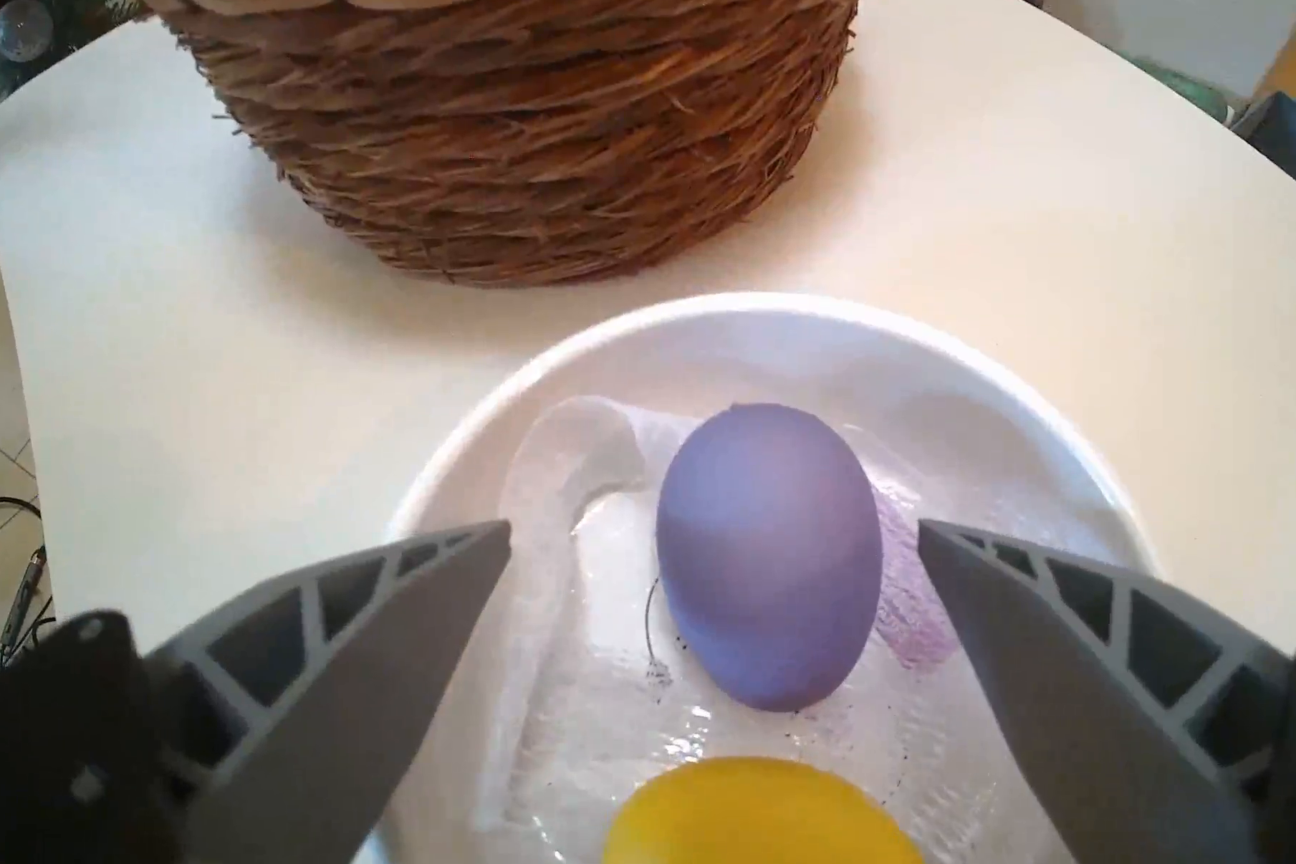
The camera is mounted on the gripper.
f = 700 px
What does the purple egg at 768,524 measure across in centimeters? Format: JSON
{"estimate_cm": 3.8}
Is the purple egg at 768,524 farther from the camera than the basket at 526,55, or is it the other way around? Format: JSON
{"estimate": "basket"}
How distant is the basket at 526,55 from the purple egg at 768,524 in centimeters? Format: JSON
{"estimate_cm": 10.4}
